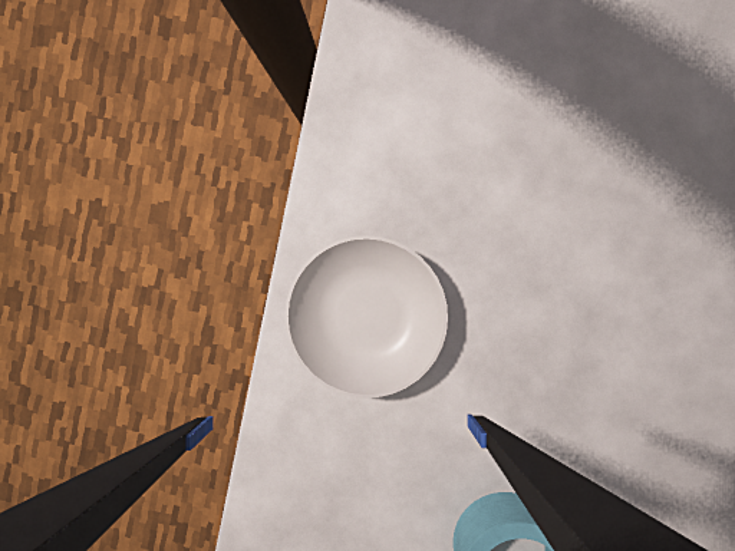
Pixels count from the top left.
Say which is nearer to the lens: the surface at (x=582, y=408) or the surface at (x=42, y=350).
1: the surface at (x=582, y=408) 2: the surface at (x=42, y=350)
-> 1: the surface at (x=582, y=408)
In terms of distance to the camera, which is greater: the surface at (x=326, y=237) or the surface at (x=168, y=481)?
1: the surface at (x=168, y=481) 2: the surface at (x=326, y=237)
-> 1: the surface at (x=168, y=481)
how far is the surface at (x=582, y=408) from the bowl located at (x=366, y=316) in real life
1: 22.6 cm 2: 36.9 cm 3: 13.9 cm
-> 1: 22.6 cm
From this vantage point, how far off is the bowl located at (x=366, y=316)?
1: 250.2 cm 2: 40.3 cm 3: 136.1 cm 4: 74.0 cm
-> 2: 40.3 cm
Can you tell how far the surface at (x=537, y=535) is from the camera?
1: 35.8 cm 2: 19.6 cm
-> 1: 35.8 cm
